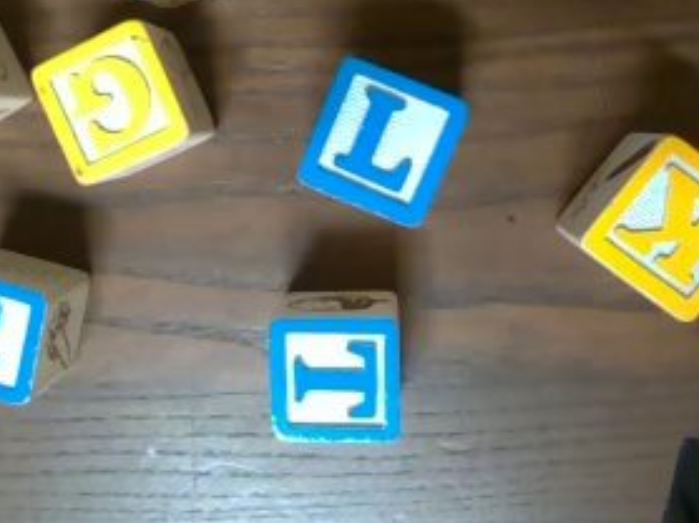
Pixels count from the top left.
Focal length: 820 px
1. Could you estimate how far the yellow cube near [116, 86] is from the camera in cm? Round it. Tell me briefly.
That's 19 centimeters.
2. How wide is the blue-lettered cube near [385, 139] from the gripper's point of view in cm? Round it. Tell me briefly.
That'd be about 3 centimeters.
